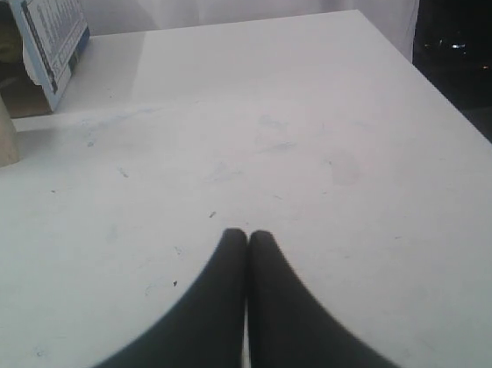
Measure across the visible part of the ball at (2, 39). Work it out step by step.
Real size: about 4.5 cm
Endpoints: (0, 22), (6, 63)
Apparent size = sqrt((6 - 0)^2 + (63 - 22)^2) = 41 px
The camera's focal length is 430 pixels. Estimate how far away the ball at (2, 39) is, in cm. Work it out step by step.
Depth = focal length * real size / apparent size = 430 * 4.5 / 41 = 47.2 cm
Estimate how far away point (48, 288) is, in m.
0.321
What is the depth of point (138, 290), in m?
0.313
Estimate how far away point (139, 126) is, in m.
0.492
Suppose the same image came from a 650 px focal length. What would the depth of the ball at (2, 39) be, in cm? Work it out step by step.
Depth = focal length * real size / apparent size = 650 * 4.5 / 41 = 71.3 cm
